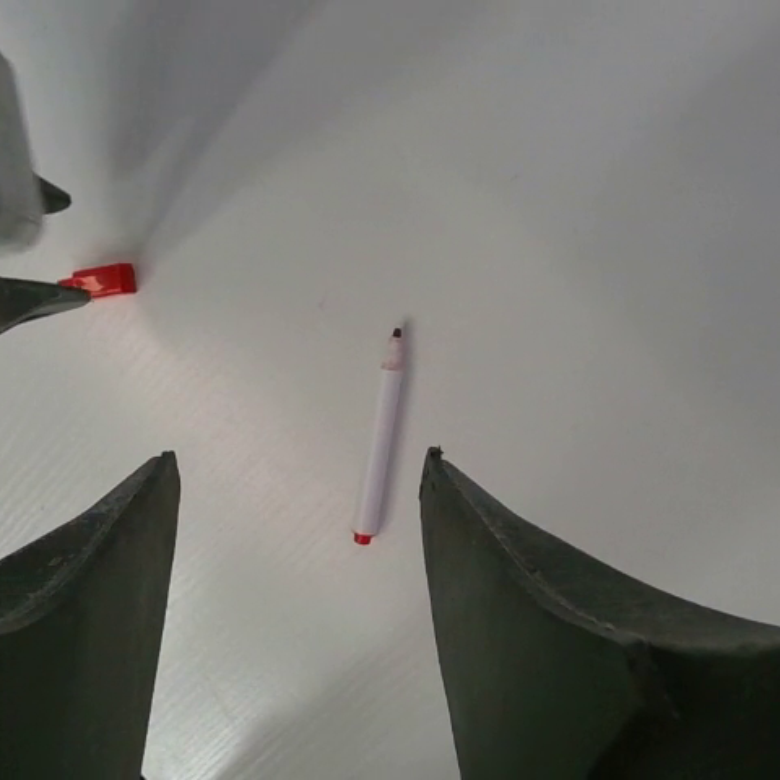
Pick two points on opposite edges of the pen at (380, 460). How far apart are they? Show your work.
Physical size ≈ 8.9 cm
Endpoints: (366, 545), (404, 323)
Apparent size = √((404 - 366)² + (545 - 323)²) = 225 px
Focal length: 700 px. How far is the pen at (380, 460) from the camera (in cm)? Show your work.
Distance from the camera = focal length · physical size / apparent size = 700 · 8.9 / 225 = 27.7 cm
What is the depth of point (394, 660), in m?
0.288
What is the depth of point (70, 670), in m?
0.078
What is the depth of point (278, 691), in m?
0.308
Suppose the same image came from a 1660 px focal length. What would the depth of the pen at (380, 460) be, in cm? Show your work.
Distance from the camera = focal length · physical size / apparent size = 1660 · 8.9 / 225 = 65.7 cm
